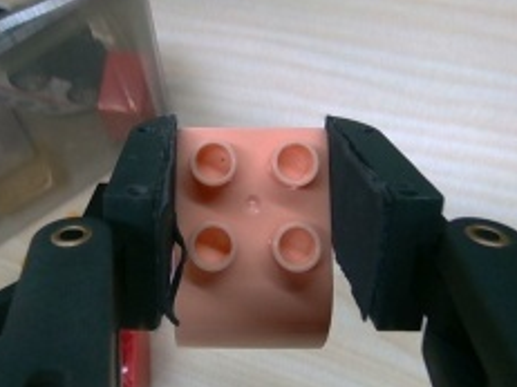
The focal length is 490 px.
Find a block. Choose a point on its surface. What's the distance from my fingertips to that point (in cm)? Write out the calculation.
Where the fingertips would meet: at (248, 151), depth ≈ 11.2 cm
Block: at (251, 242), depth ≈ 9.3 cm
Forward = object depth - fingertip depth = 9.3 - 11.2 = -1.9 cm
Right of the fingertips ≈ -0.1 cm
Down from the fingertips ≈ 1.6 cm
Distance = √(forward² + right² + down²) = √((-1.9)² + (-0.1)² + 1.6²) = 2.5 cm
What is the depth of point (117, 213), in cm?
7.2
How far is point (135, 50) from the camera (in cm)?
17.5
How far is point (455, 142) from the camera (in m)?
0.23
